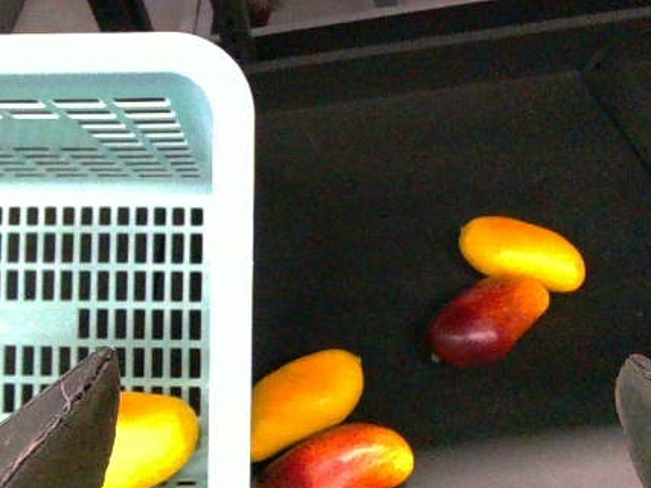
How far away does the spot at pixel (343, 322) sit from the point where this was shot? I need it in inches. 23.1 inches
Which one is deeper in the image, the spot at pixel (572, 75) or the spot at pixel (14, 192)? the spot at pixel (572, 75)
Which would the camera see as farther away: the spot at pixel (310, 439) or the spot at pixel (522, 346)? the spot at pixel (522, 346)
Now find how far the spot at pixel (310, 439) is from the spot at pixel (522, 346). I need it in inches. 8.5 inches
